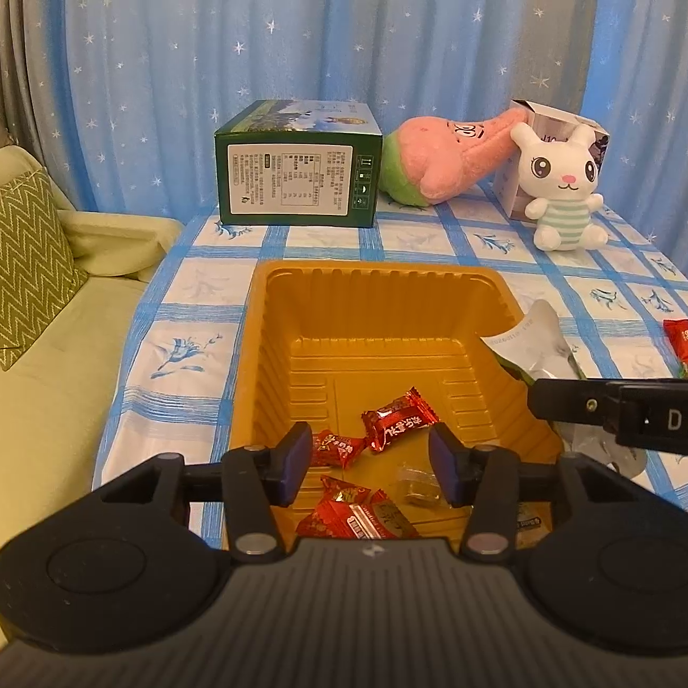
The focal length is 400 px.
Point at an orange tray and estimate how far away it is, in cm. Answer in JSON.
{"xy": [336, 337], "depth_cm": 35.4}
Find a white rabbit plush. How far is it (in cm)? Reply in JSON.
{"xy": [557, 173], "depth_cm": 46.2}
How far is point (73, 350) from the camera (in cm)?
72.1
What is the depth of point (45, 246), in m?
0.732
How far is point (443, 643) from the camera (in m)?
0.039
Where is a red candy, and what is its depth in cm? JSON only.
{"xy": [407, 414], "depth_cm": 28.2}
